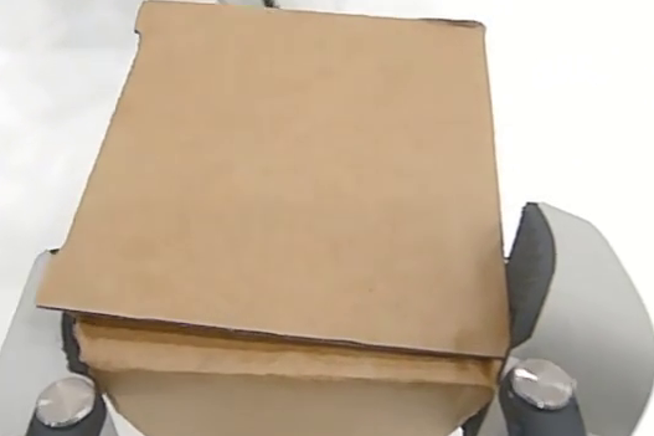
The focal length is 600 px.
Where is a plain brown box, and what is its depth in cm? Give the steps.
Position in the image: (276, 270)
Endpoints: (74, 218), (501, 251)
Span in pixels = sqrt((501 - 74)**2 + (251 - 218)**2) = 428 px
True span ~ 7.3 cm
Distance = focal length * true span / span in pixels = 600 * 7.3 / 428 = 10.2 cm
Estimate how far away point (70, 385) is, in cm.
8.8
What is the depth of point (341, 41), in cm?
12.7
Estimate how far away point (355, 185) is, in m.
0.11
